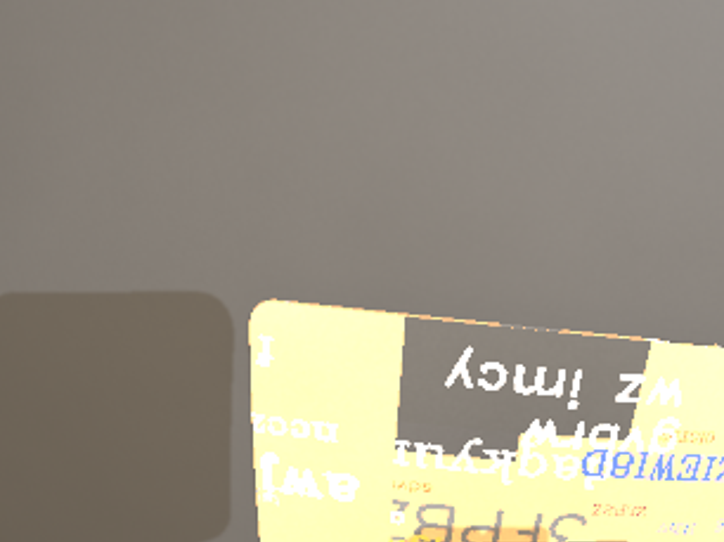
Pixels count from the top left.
Tell me how far into the scene the card at (519, 453) sits, measured from the camera.
=> 8.7 cm
Is it point (353, 74) or point (268, 517) that's farther from the camera?
=> point (268, 517)
what is distance between point (48, 190) and the card at (519, 453)
=> 7.6 cm
Could you tell me how far apart point (268, 517) and point (500, 252) really are?
=> 5.4 cm
